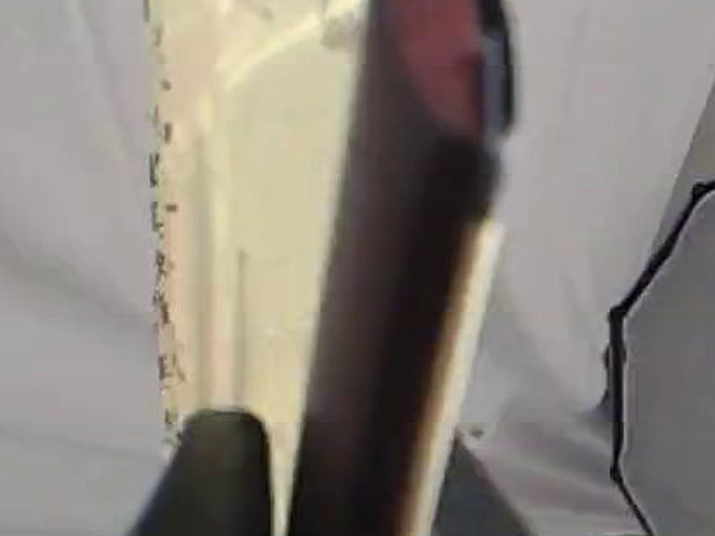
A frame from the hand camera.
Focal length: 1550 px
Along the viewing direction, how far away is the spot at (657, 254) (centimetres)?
230.8 centimetres, roughly.
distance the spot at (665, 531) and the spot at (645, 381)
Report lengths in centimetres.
21.6 centimetres
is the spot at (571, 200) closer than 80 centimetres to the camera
No
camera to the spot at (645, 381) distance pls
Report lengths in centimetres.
230.2 centimetres, roughly.
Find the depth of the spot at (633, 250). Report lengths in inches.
Estimated at 84.6 inches.
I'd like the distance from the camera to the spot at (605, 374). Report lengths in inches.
The depth is 91.4 inches.
